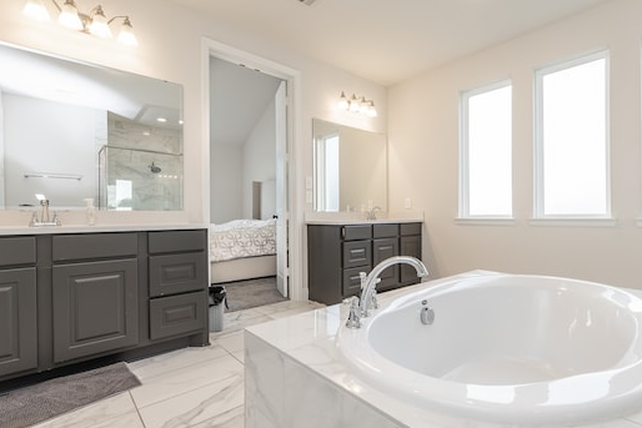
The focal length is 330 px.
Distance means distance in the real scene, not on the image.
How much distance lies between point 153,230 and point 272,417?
1402 mm

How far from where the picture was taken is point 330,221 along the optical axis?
3145 millimetres

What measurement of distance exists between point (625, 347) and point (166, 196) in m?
2.65

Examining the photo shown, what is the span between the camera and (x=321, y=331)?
114 centimetres

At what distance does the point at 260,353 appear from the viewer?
108 cm

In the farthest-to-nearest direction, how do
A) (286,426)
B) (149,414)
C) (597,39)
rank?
(597,39), (149,414), (286,426)

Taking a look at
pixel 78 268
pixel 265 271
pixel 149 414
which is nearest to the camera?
pixel 149 414

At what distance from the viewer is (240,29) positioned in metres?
2.82

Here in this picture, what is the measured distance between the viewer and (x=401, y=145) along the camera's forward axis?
393 cm

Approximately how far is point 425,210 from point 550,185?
1.19 metres

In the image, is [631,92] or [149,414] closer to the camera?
[149,414]

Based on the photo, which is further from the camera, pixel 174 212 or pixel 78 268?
pixel 174 212

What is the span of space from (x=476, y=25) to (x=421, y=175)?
150 centimetres

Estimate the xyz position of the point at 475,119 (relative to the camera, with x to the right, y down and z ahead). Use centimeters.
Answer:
(159, -98, 336)

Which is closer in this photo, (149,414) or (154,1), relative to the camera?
(149,414)

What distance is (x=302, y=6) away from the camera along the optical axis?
2540mm

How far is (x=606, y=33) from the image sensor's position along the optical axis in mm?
2472

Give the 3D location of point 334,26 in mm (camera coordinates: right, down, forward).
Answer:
(115, -1607, 2810)

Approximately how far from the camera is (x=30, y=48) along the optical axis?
1973mm

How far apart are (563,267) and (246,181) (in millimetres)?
5386

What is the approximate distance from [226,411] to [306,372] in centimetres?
84

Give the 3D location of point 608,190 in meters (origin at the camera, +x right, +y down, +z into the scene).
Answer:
(2.22, -0.18, 2.49)

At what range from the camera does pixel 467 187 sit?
341cm
